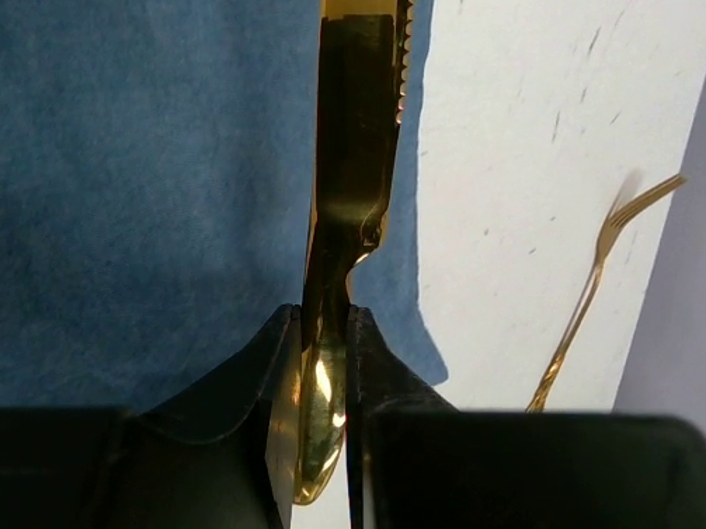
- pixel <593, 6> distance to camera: 257mm
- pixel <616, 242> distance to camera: 382mm
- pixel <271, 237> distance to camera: 177mm
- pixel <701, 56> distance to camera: 360mm
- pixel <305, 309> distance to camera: 140mm
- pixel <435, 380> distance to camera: 281mm
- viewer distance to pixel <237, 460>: 60mm
